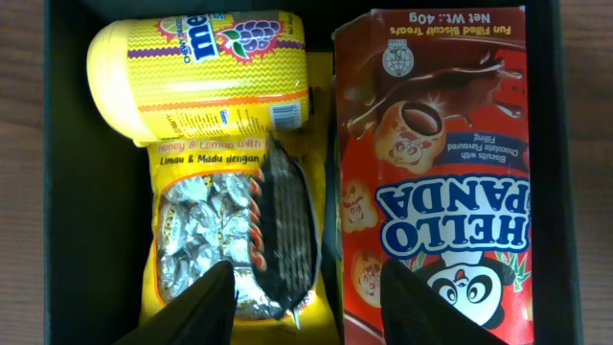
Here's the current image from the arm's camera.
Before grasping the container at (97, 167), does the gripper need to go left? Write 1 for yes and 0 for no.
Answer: 1
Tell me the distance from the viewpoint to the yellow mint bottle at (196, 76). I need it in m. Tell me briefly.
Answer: Somewhere near 0.126 meters.
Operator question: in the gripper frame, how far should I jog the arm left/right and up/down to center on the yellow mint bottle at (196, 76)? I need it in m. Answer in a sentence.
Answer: It's 0.044 meters to the left and 0.054 meters up in the gripper's frame.
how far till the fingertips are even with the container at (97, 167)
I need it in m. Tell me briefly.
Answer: 0.055 meters in the pointing direction.
